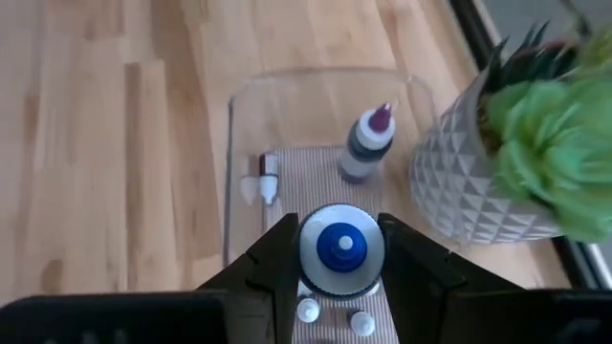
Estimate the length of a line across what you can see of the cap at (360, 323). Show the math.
Actual size ≈ 2.0 cm
Endpoints: (350, 323), (374, 323)
Size in pixels = 374 − 350 = 24 px
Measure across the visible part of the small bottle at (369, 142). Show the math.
Actual size ≈ 3.2 cm
Endpoints: (349, 135), (388, 149)
Size in pixels = √((388 − 349)² + (149 − 135)²) = 41 px
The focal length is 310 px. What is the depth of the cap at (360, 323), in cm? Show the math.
Depth = focal length × actual size / size in pixels = 310 × 2.0 / 24 = 25.8 cm
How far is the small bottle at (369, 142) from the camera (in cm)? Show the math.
Depth = focal length × actual size / size in pixels = 310 × 3.2 / 41 = 24.2 cm
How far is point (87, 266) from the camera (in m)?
0.279
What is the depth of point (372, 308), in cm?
27.6
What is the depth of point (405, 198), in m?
0.314
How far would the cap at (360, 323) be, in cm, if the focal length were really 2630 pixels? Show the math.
Depth = focal length × actual size / size in pixels = 2630 × 2.0 / 24 = 219.2 cm
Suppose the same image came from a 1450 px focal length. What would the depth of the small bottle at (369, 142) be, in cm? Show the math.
Depth = focal length × actual size / size in pixels = 1450 × 3.2 / 41 = 113.2 cm
